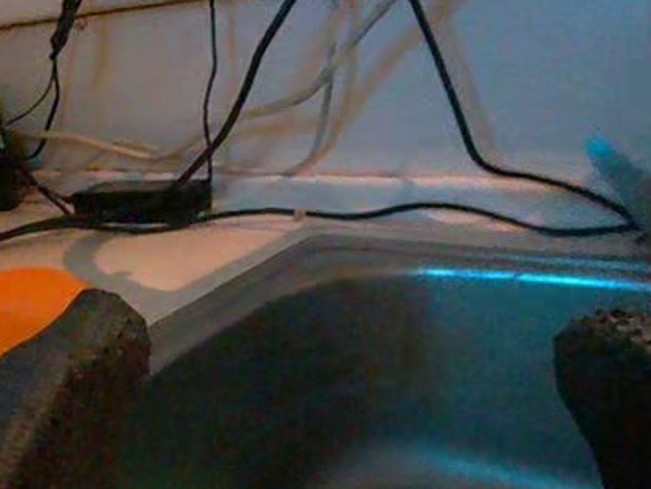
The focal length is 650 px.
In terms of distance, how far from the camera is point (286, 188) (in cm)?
59.0

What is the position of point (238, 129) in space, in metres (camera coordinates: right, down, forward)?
(-0.081, -0.107, 0.598)

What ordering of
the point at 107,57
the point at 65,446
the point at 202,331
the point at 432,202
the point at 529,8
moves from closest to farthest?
the point at 65,446
the point at 202,331
the point at 529,8
the point at 432,202
the point at 107,57

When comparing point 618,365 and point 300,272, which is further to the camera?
point 300,272

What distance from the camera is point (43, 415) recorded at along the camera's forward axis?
6.4 cm

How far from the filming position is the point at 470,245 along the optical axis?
1.525ft

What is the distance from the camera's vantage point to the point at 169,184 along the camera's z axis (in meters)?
0.62

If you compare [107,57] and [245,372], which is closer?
[245,372]

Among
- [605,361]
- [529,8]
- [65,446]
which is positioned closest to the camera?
[65,446]

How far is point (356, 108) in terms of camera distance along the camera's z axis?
0.54 meters

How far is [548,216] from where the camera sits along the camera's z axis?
477 mm

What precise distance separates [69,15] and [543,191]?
44.5 centimetres

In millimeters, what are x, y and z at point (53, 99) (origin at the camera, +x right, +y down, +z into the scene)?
(-302, -160, 704)

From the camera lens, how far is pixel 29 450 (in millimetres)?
60

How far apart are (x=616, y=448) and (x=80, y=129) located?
0.70m

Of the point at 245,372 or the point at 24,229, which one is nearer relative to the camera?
the point at 245,372

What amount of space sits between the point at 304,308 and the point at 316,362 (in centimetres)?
3.9

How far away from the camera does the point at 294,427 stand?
428 mm

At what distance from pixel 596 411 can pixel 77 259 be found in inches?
19.63

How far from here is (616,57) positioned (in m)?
0.43

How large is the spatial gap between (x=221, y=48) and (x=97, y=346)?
1.735 feet

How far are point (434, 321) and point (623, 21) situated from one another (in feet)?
0.76

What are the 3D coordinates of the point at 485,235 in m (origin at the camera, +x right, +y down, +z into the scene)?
(0.120, -0.006, 0.482)
